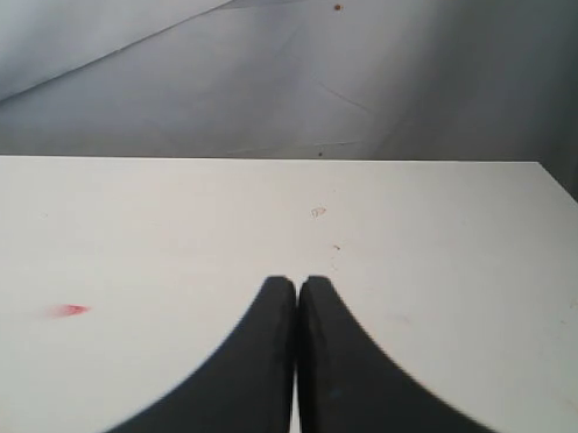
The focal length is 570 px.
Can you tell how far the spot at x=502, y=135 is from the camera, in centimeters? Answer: Depth: 101.7 cm.
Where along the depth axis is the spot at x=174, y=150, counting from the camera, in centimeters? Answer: It's roughly 101.2 cm from the lens.
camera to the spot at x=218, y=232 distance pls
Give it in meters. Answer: 0.556 m, roughly.
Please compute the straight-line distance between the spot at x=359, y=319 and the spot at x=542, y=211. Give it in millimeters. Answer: I get 279 mm.
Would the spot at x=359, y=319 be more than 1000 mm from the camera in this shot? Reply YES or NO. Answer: NO
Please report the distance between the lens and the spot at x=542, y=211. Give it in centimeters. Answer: I'd say 60.8 cm.
